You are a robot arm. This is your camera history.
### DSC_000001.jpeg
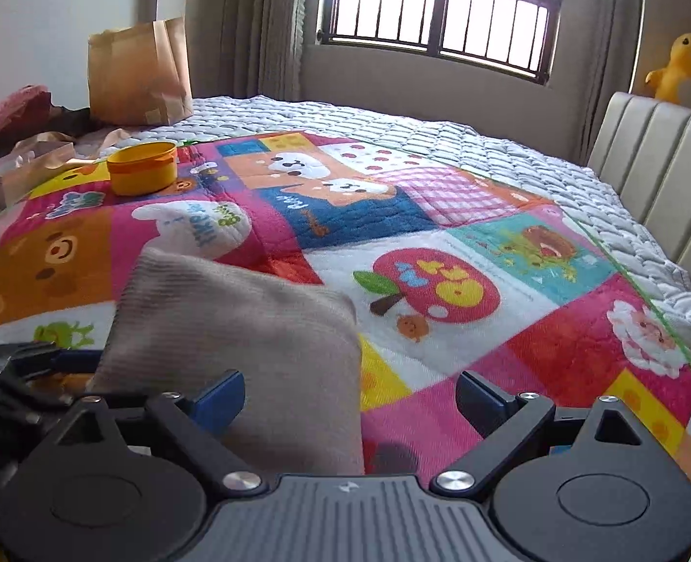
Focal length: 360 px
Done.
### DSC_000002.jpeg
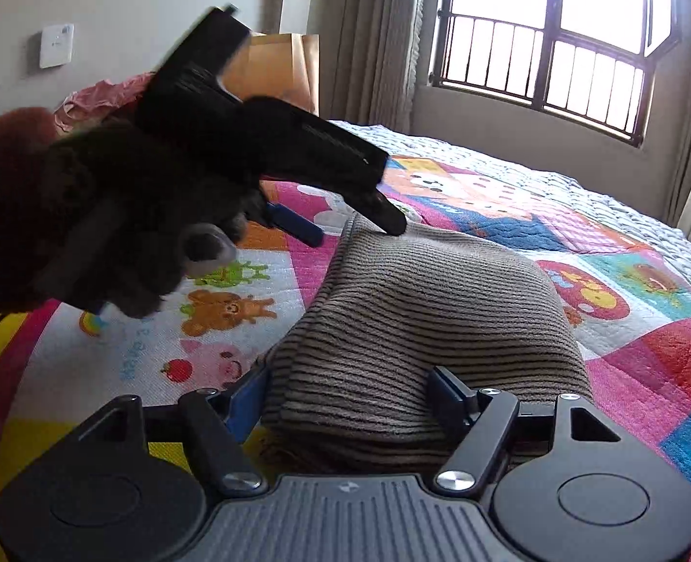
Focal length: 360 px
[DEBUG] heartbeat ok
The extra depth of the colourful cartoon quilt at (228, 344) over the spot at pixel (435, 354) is 0.065 m.
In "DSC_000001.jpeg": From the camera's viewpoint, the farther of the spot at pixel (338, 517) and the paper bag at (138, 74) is the paper bag at (138, 74).
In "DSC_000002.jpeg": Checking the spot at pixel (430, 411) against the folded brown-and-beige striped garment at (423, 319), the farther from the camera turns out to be the folded brown-and-beige striped garment at (423, 319).
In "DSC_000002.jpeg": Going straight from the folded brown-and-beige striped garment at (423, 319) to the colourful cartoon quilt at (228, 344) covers 0.123 m.
